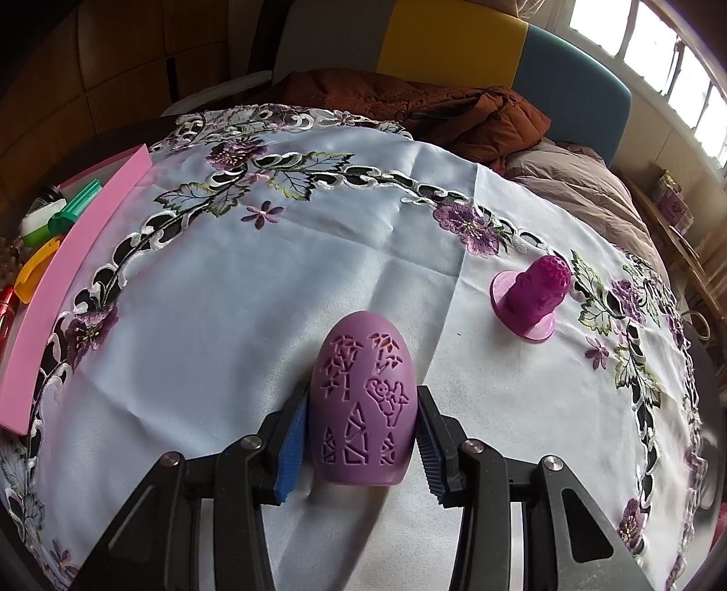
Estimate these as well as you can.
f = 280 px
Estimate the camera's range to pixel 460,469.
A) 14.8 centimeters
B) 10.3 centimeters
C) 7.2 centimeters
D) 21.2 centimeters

C)

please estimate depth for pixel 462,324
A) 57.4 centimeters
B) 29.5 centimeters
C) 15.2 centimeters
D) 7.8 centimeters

C)

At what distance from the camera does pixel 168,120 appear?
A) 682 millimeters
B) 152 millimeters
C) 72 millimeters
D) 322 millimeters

D)

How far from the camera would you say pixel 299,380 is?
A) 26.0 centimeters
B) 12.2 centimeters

B)

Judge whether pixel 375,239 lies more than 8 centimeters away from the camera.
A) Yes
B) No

A)

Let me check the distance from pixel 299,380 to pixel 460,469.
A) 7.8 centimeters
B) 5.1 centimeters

A)

